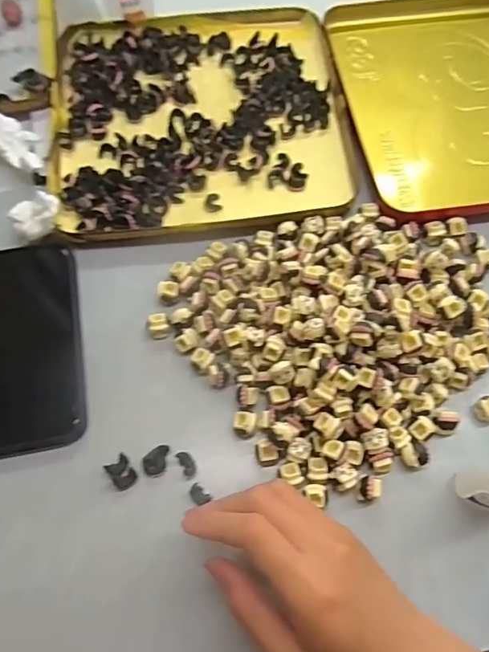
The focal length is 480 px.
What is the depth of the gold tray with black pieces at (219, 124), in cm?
41.3
